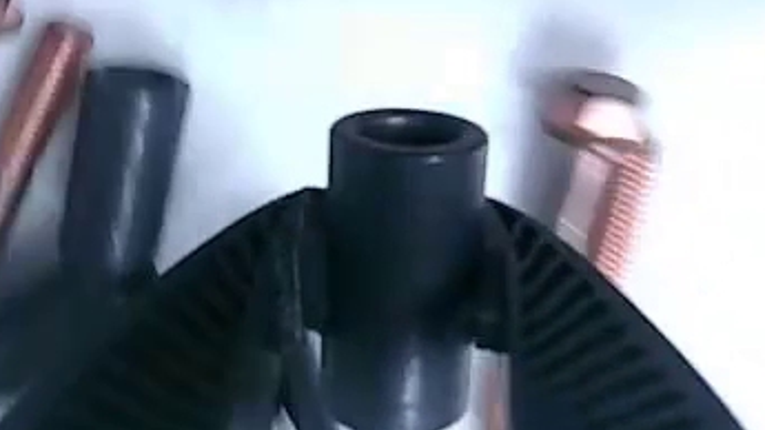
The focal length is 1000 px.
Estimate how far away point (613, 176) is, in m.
0.171
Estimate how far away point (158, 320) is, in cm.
10.6
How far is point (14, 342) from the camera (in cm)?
17.6
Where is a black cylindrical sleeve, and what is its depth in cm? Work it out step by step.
Location: (406, 165)
Endpoints: (326, 268), (474, 279)
Size in pixels = sqrt((474 - 326)^2 + (279 - 268)^2) = 148 px
True size ≈ 1.9 cm
Distance from the camera = focal length * true size / size in pixels = 1000 * 1.9 / 148 = 12.8 cm
